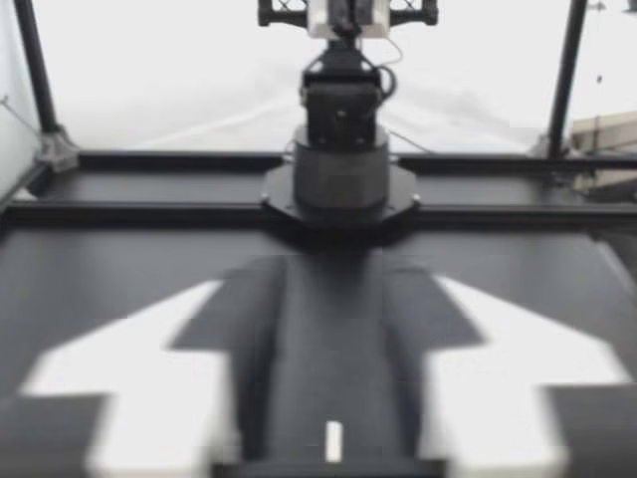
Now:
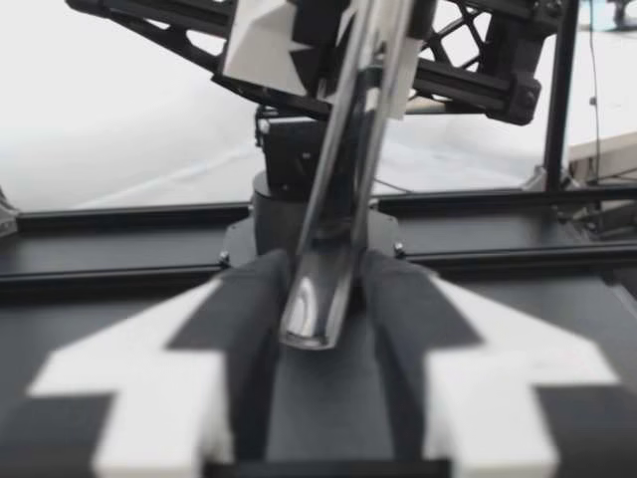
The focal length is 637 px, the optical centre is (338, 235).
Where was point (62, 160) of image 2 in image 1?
[114, 105]
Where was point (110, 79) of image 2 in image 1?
[162, 33]
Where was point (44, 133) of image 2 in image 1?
[100, 79]
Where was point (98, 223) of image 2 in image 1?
[149, 163]
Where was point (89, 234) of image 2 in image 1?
[141, 172]
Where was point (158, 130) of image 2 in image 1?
[201, 83]
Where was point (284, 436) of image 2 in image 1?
[320, 339]
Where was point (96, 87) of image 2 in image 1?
[148, 39]
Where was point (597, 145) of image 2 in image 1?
[596, 120]
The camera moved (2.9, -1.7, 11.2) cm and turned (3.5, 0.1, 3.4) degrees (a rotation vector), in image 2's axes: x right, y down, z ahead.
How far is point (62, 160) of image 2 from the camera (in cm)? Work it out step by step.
In image 1: (114, 105)
Lens distortion: small
With the camera's turn undone = (114, 105) rotated by (-3.5, -0.1, -3.4) degrees = (109, 158)
Parallax in x = 109 - 62 = 47 px
Pixels from centre = 109 - 338 = -229 px
Depth = (focal length × move right - pixels from centre × move ahead) / parallax = (637 × 2.9 - (-229) × 11.2) / 47 = (1847.3 - (-2564.8)) / 47 = 4412.1 / 47 = 93.9 cm
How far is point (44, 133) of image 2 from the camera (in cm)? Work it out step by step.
In image 1: (100, 79)
Lens distortion: small
With the camera's turn undone = (100, 79) rotated by (-3.5, -0.1, -3.4) degrees = (94, 134)
Parallax in x = 94 - 44 = 50 px
Pixels from centre = 94 - 338 = -244 px
Depth = (focal length × move right - pixels from centre × move ahead) / parallax = (637 × 2.9 - (-244) × 11.2) / 50 = (1847.3 - (-2732.8)) / 50 = 4580.1 / 50 = 91.6 cm
